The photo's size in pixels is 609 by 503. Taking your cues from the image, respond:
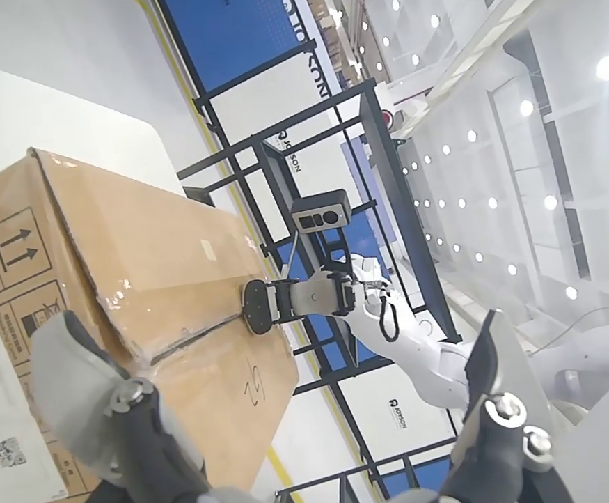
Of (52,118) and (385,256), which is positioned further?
(385,256)

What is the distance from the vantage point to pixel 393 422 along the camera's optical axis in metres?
3.05

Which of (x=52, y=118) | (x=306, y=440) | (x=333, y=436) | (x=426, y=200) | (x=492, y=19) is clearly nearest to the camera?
(x=52, y=118)

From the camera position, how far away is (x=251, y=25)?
2.87m

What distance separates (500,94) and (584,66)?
1.04 m

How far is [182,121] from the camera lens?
2.59 m

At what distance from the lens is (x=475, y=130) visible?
16.457 ft

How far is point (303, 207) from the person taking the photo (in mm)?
394

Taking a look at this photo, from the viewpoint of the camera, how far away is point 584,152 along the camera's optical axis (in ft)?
12.83

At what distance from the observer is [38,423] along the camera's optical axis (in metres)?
0.17

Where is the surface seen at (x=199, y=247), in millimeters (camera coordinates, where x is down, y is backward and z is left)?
(-3, -291, 89)

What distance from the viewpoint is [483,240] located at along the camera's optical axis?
5418mm

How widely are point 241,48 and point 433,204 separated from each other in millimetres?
4244

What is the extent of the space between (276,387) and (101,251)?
23.3cm

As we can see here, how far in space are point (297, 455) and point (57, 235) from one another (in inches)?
89.42

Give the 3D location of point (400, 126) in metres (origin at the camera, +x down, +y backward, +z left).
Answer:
(-2.062, -5.727, -1.595)

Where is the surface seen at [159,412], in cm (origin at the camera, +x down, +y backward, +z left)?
(3.8, -7.6, 3.5)

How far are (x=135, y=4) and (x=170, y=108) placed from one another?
0.85m

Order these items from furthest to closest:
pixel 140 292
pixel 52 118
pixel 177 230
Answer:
pixel 52 118 > pixel 177 230 > pixel 140 292

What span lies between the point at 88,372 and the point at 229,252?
274mm

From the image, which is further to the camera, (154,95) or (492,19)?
(492,19)

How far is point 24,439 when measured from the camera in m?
0.17

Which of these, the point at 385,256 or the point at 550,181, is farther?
the point at 550,181
